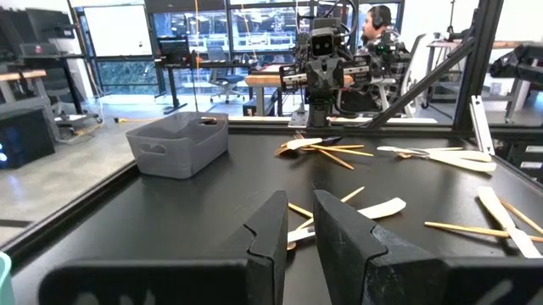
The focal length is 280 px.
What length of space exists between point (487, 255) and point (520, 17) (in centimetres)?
411.8

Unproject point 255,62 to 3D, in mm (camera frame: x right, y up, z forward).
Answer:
(-259, 1306, 3854)

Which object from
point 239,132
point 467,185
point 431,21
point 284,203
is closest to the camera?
point 284,203

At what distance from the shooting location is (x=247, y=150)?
645 mm

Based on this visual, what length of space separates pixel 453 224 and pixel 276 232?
1.273 ft

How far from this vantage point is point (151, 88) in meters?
4.461

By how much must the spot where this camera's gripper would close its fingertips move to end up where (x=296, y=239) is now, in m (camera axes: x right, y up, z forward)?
(0.018, -0.087, 0.236)

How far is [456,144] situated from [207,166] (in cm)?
57.5

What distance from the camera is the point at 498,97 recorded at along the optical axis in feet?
9.216

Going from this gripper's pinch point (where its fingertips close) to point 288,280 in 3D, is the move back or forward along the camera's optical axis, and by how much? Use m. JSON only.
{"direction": "forward", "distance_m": 0.182}

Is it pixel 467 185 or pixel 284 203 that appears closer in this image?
pixel 284 203

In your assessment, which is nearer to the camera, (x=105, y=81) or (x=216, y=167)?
(x=216, y=167)

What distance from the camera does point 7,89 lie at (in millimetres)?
2925

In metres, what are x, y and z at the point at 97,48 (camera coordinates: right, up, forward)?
(-2.764, 1.665, 4.245)

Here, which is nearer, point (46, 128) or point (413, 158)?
point (413, 158)

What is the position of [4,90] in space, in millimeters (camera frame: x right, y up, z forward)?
(-2891, 698, 2923)

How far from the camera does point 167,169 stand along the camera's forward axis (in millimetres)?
532

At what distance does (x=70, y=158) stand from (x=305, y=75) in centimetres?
312.3

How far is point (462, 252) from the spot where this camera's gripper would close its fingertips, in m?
0.312

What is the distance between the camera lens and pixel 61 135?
331.3 centimetres

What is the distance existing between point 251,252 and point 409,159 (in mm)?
580

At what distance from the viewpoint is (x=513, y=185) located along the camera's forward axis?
0.456m

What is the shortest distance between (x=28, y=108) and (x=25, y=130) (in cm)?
25.9

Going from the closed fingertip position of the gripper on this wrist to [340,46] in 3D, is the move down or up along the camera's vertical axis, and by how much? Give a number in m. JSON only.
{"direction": "up", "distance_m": 0.247}

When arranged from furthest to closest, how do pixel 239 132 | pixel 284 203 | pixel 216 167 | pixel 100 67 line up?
pixel 100 67 > pixel 239 132 > pixel 216 167 > pixel 284 203

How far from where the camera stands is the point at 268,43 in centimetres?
397.2

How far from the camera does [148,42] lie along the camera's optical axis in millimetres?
4168
